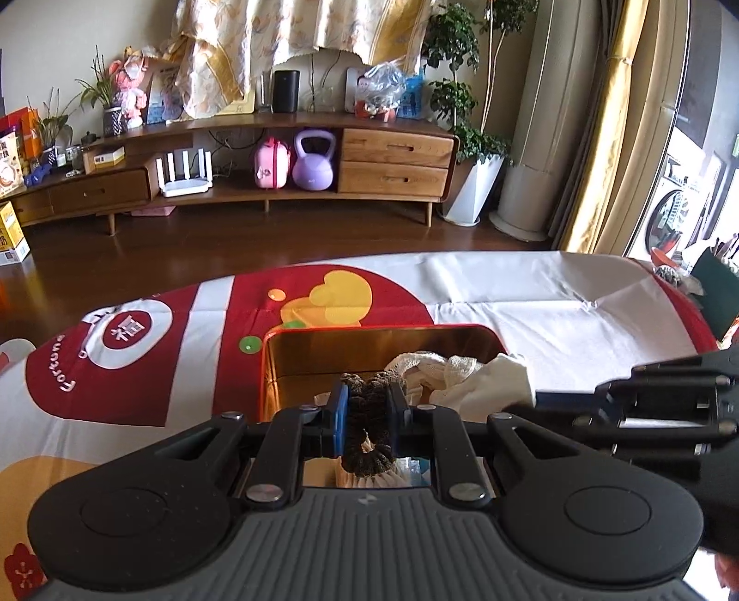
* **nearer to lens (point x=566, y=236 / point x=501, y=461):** point x=501, y=461
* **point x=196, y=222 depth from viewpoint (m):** 1.449
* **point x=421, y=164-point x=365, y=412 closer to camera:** point x=365, y=412
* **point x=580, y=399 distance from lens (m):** 0.136
